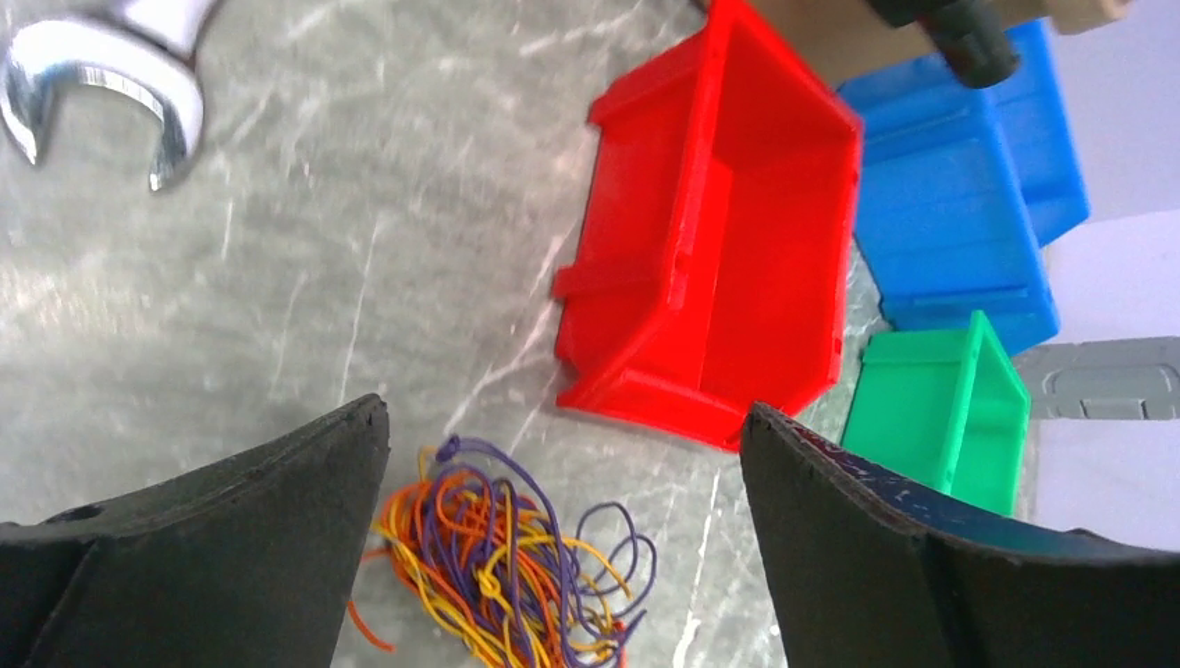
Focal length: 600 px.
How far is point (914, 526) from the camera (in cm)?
7.3
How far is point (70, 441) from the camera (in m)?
0.169
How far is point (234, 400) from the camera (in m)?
0.195
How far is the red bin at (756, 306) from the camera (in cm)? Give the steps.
Actual span ≈ 13.1 cm
Edge pixels: (587, 211), (851, 236)
Span in pixels = √((851 − 587)² + (236 − 211)²) = 265 px
Distance = focal length × actual span / span in pixels = 600 × 13.1 / 265 = 29.7 cm
